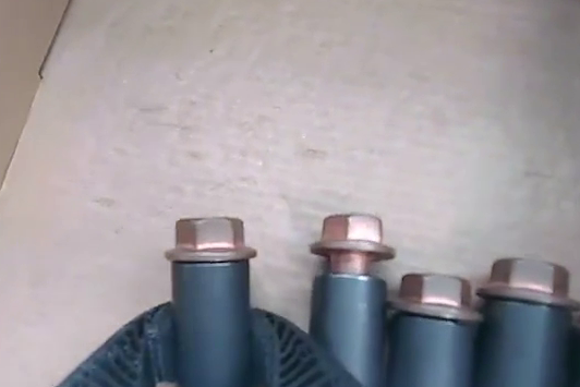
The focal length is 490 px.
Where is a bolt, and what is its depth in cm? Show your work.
Location: (351, 242)
Edge pixels: (312, 244), (385, 244)
Apparent size = 385 − 312 = 73 px
True size ≈ 1.8 cm
Depth = focal length × true size / apparent size = 490 × 1.8 / 73 = 12.1 cm
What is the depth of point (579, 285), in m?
0.129
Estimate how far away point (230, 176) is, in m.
0.153
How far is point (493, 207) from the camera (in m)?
0.138
